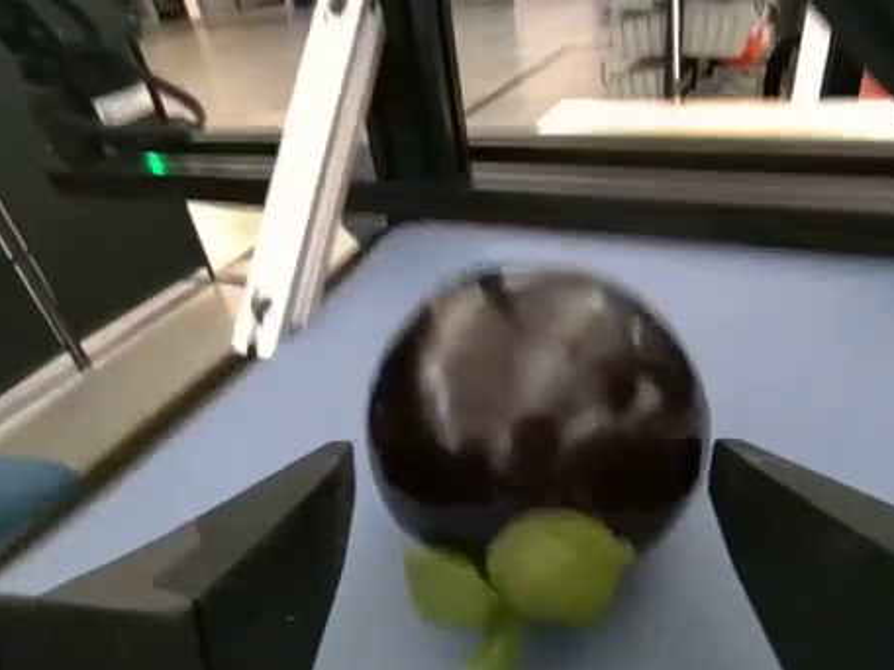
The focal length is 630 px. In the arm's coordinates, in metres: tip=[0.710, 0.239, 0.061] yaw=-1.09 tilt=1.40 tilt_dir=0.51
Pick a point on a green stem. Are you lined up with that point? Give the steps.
Green stem: at (559, 567)
Spot straight below the gripper: (531, 462)
Error right in the image ≈ 0.002 m
Error up in the image ≈ -0.022 m
Image right, in the arm's axes = (cos(yaw), sin(yaw)) = (cos(-1.09), sin(-1.09)) = (0.462, -0.887)
Image up, in the arm's axes = (-sin(yaw), cos(yaw)) = (0.887, 0.462)
Move = error right * image right + error up * image up = 0.002 * (0.462, -0.887) + (-0.022) * (0.887, 0.462) = (-0.019, -0.012) m
Goal = tip + move = (0.710, 0.239) + (-0.019, -0.012) = (0.691, 0.227) m
Length of the move = sqrt((-0.019)^2 + (-0.012)^2) = 0.022 m
Lined up (within 0.02 m)? 0.022 >= 0.02, so no
